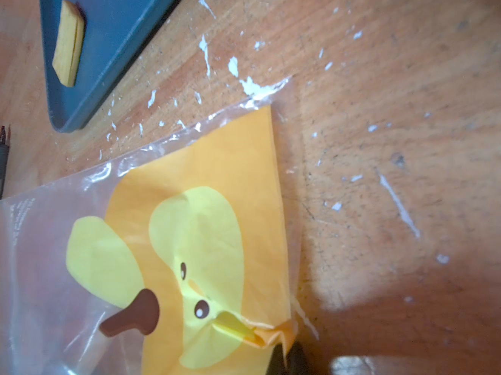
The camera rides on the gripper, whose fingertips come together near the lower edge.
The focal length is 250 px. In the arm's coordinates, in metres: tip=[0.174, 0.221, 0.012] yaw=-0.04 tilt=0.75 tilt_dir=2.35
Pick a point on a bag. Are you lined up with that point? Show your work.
Bag: at (189, 266)
Going straight down, the gripper lands at: (296, 353)
Offset right in the picture ≈ -0.057 m
Offset up in the picture ≈ 0.028 m
Picture right, in the arm's axes = (cos(yaw), sin(yaw)) = (cos(-0.04), sin(-0.04)) = (0.999, -0.040)
Picture up, in the arm's axes = (-sin(yaw), cos(yaw)) = (0.040, 0.999)
Move = offset right · picture right + offset up · picture up = -0.057 · (0.999, -0.040) + 0.028 · (0.040, 0.999) = (-0.056, 0.030) m
Goal = tip + move = (0.174, 0.221) + (-0.056, 0.030) = (0.118, 0.251) m
Length of the move = √((-0.056)² + 0.030²) = 0.064 m
Lined up (within 0.02 m)? 0.064 ≥ 0.02, so no
